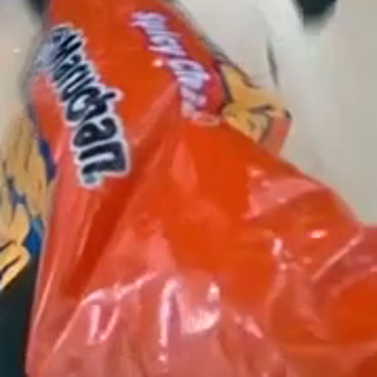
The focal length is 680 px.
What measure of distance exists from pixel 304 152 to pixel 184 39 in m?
0.15

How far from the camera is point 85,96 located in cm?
9.1

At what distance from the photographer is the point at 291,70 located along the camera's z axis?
285 millimetres

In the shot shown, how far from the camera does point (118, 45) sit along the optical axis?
10.0cm

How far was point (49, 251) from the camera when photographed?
0.07m

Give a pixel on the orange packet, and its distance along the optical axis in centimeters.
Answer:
(222, 285), 6.3 centimeters

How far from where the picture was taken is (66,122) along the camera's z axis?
8.9cm

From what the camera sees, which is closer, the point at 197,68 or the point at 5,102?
the point at 197,68

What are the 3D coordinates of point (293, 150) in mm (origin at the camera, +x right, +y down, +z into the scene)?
(36, -14, 256)

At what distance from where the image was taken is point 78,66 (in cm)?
9.8

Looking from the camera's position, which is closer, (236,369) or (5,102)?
(236,369)

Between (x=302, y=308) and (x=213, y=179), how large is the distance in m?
0.02

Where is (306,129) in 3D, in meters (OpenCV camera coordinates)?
(0.041, -0.021, 0.261)

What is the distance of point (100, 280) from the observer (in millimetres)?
68

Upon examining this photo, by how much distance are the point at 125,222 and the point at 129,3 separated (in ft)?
0.17

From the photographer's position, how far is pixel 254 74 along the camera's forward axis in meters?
0.29

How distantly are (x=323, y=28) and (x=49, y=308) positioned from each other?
0.822 feet

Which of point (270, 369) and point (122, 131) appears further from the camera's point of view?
point (122, 131)
